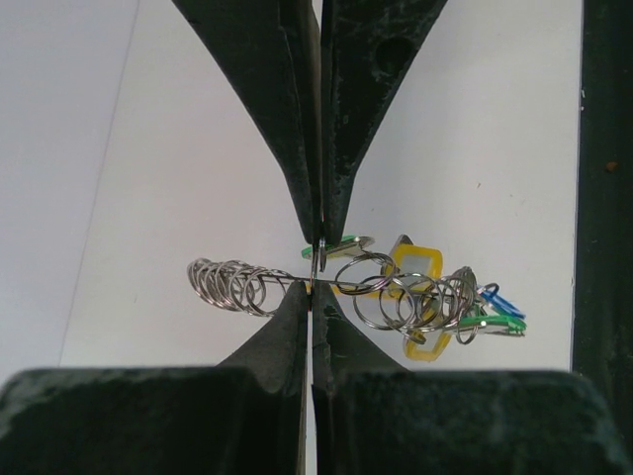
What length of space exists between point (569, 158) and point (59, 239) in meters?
0.700

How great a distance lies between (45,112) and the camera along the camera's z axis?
658 mm

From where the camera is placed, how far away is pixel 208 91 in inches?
23.44

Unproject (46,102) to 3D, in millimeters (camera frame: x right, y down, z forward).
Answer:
(-418, -210, 658)

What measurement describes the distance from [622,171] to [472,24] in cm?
18.4

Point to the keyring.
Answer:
(231, 285)

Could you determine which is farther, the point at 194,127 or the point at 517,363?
the point at 194,127

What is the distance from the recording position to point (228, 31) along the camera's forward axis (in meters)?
0.080

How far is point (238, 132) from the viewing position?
538mm

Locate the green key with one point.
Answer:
(488,323)

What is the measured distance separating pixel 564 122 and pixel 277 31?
31.2cm

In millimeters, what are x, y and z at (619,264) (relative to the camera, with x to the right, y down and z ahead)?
(204, 18, 284)

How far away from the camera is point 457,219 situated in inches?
13.78

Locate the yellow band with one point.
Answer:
(418,262)

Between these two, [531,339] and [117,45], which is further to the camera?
[117,45]

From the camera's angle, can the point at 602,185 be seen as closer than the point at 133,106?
Yes

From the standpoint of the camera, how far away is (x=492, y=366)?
311mm

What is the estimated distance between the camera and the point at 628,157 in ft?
0.968

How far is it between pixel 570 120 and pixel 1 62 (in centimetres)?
72.6

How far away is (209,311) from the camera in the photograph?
19.68 inches
